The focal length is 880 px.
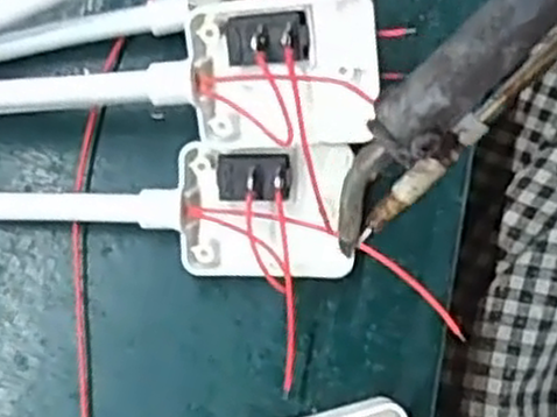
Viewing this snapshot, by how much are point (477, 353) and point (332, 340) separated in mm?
117

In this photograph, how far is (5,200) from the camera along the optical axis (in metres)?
0.247

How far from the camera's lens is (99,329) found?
25.1 cm

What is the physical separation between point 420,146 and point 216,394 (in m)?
0.110

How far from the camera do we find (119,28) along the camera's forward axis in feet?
0.842

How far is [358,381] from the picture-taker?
25.1cm

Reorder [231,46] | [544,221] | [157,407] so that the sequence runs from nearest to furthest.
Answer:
[231,46] < [157,407] < [544,221]

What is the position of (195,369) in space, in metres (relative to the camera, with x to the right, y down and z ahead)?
(-0.024, 0.046, 0.250)

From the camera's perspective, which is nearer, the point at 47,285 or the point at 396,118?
the point at 396,118

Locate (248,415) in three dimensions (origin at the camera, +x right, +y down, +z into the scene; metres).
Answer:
(-0.008, 0.058, 0.247)

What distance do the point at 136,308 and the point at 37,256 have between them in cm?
3.3

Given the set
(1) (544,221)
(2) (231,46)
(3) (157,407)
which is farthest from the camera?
(1) (544,221)

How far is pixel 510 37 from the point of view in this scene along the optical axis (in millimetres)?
165

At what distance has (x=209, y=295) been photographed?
255 millimetres

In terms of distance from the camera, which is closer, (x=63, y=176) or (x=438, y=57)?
(x=438, y=57)

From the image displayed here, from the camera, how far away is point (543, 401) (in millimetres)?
322

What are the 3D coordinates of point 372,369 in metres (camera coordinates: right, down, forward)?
(0.026, 0.046, 0.251)

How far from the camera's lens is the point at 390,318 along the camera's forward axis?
254 millimetres

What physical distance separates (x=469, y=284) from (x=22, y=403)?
0.196 m

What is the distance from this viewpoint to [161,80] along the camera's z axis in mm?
229

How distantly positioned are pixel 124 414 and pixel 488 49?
145mm

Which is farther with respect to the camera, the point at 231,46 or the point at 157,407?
the point at 157,407

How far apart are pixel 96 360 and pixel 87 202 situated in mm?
45
